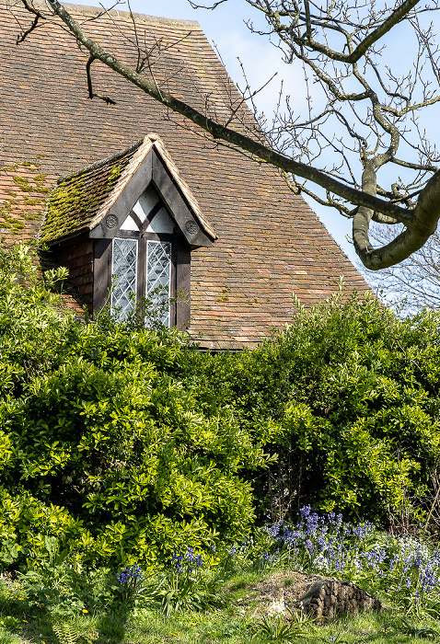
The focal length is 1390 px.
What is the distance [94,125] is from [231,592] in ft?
52.2

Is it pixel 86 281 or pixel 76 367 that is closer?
pixel 76 367

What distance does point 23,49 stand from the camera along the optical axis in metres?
29.3

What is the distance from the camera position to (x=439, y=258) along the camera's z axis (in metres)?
44.1

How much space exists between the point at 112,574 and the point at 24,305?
10.6ft

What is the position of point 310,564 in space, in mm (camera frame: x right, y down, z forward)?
(903, 2417, 13867)

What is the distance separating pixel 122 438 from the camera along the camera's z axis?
13062mm

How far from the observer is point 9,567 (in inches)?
504

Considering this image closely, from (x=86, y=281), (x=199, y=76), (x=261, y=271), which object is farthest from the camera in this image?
(x=199, y=76)

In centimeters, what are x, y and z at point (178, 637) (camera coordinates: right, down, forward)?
(-32, 243, 1072)

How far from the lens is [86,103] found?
27.9m

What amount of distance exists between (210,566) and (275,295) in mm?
11436

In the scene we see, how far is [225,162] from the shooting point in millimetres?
29234

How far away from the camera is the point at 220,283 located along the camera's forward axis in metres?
23.2

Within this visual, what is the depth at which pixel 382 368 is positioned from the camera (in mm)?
17344

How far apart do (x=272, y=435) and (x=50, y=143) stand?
1092 centimetres

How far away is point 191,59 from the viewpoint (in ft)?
109

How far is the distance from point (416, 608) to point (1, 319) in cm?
486

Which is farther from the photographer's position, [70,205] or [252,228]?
[252,228]

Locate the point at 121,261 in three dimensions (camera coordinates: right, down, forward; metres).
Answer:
(-1.42, -0.87, 20.16)

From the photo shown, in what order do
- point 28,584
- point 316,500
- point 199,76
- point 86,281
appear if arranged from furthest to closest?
point 199,76, point 86,281, point 316,500, point 28,584

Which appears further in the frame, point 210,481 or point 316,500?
point 316,500

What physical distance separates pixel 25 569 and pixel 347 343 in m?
6.36
